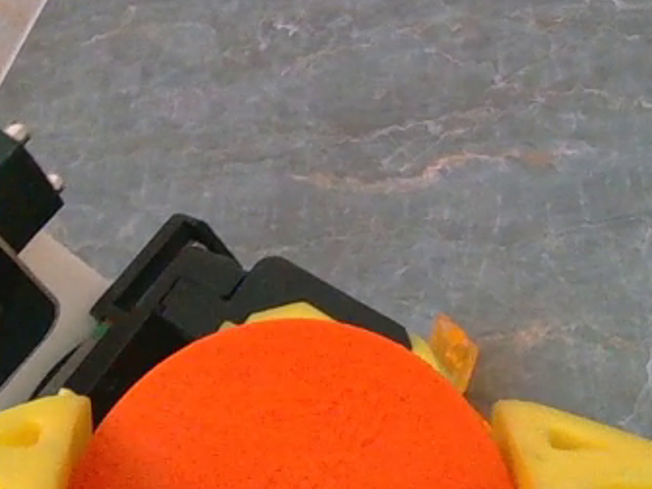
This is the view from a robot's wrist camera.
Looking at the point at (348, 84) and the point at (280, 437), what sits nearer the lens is the point at (280, 437).
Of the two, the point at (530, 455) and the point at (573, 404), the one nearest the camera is the point at (530, 455).
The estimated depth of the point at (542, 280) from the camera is 16.4 inches.
